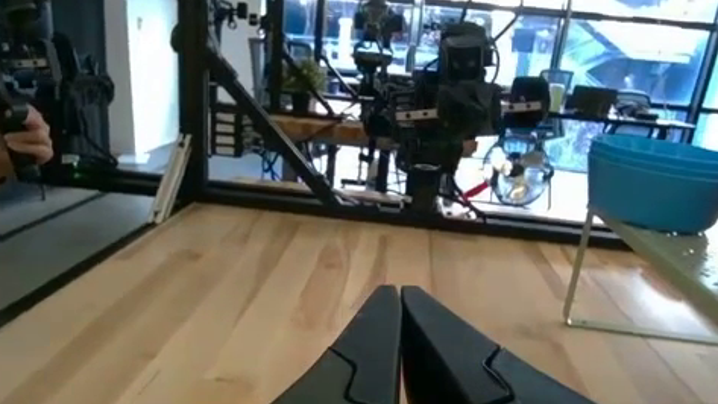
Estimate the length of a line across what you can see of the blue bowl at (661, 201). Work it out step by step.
True size: about 4.5 cm
Edges: (658, 229), (665, 172)
Size in the image = sqrt((665 - 658)^2 + (229 - 172)^2) = 57 px
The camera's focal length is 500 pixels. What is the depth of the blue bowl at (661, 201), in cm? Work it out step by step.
Depth = focal length * true size / size in the image = 500 * 4.5 / 57 = 39.5 cm
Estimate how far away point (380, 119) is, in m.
0.909
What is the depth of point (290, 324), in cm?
47.1
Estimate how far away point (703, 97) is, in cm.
436.0
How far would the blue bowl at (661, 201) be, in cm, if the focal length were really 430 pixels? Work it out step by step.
Depth = focal length * true size / size in the image = 430 * 4.5 / 57 = 33.9 cm
